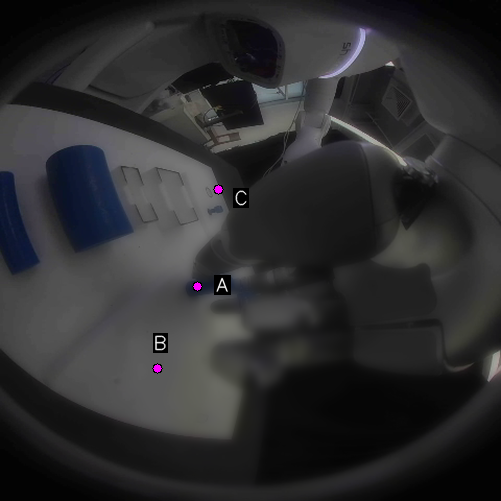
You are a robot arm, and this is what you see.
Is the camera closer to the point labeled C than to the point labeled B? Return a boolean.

false

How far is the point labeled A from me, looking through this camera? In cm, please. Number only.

13.0

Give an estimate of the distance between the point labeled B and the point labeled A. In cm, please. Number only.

7.8

